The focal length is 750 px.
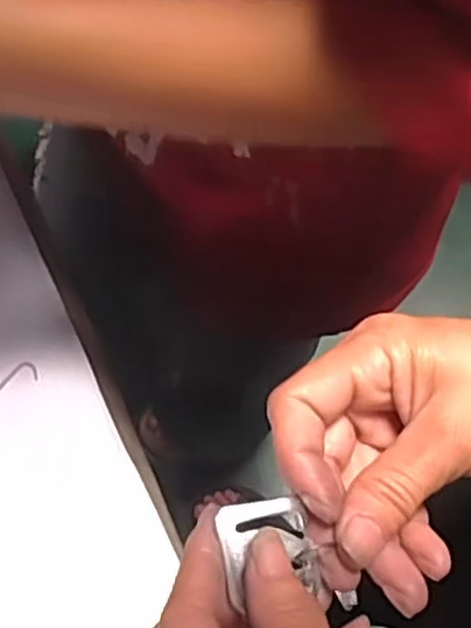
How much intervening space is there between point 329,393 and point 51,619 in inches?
9.24

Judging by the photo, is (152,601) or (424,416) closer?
(424,416)

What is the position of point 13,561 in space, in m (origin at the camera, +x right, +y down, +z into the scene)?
(-0.121, 0.135, 0.401)

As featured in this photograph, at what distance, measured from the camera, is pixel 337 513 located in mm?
227

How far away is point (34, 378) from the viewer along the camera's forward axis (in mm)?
436

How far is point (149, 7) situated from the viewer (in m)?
0.271

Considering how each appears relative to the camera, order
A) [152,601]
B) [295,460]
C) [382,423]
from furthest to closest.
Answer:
[152,601], [382,423], [295,460]

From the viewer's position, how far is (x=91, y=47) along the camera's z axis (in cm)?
26.4

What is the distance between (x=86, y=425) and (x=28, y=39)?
0.230 metres

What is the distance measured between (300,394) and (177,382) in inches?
19.04

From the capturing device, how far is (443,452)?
9.11 inches

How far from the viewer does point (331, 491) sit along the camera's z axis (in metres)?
0.230

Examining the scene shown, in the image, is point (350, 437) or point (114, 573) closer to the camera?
point (350, 437)

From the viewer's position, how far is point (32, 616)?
38.8 cm

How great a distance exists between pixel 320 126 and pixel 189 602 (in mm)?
179

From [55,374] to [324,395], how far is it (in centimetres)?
23.5

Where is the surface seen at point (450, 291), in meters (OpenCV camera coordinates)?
(0.345, -0.034, 1.221)

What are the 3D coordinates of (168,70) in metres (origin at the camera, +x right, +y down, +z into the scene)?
(-0.024, -0.086, 0.272)

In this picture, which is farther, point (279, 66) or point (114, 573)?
point (114, 573)

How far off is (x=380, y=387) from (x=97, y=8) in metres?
0.160

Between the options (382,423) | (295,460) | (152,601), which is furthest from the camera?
(152,601)

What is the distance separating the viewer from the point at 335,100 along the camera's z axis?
27.5 cm

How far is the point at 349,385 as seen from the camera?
0.245 meters
